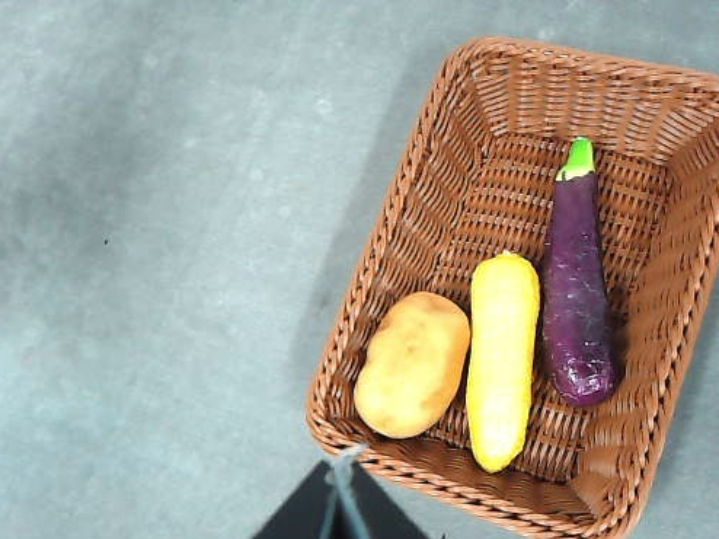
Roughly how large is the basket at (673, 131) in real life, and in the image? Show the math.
True size ≈ 28.9 cm
Edge pixels: (458, 504), (607, 55)
Apparent size = √((607 - 458)² + (504 - 55)²) = 473 px
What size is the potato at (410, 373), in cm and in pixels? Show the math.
True size ≈ 9.1 cm
Edge pixels: (391, 435), (436, 294)
Apparent size = √((436 - 391)² + (435 - 294)²) = 148 px
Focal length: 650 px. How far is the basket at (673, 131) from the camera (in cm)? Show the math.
Distance = focal length × true size / apparent size = 650 × 28.9 / 473 = 39.7 cm
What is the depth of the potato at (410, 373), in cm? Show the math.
Distance = focal length × true size / apparent size = 650 × 9.1 / 148 = 40.0 cm
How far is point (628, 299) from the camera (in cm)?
42.2
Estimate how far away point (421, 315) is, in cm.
39.5
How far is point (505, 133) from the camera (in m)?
0.472
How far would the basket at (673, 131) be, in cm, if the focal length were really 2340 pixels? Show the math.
Distance = focal length × true size / apparent size = 2340 × 28.9 / 473 = 143.0 cm
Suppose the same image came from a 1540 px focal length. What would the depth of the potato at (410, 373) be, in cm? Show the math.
Distance = focal length × true size / apparent size = 1540 × 9.1 / 148 = 94.7 cm
